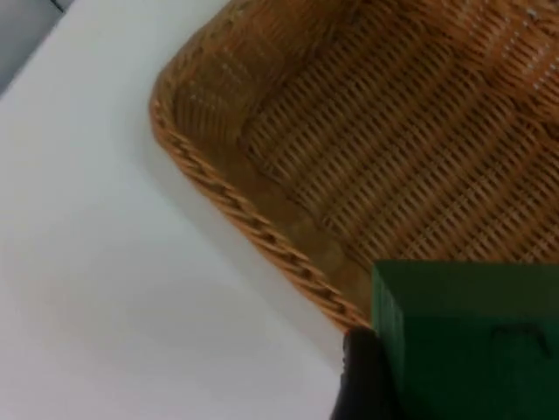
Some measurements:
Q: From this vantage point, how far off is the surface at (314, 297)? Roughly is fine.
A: roughly 260 millimeters
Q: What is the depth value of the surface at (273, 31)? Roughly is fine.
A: roughly 312 millimeters
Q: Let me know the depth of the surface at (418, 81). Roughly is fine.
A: roughly 327 millimeters
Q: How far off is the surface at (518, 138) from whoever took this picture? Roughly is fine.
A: roughly 314 millimeters
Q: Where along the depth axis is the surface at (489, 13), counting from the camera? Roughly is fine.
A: roughly 295 millimeters
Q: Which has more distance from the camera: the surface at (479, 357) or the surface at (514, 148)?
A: the surface at (514, 148)
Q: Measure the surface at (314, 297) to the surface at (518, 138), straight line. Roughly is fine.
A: roughly 158 millimeters
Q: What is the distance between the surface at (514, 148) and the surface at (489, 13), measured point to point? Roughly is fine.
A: roughly 76 millimeters
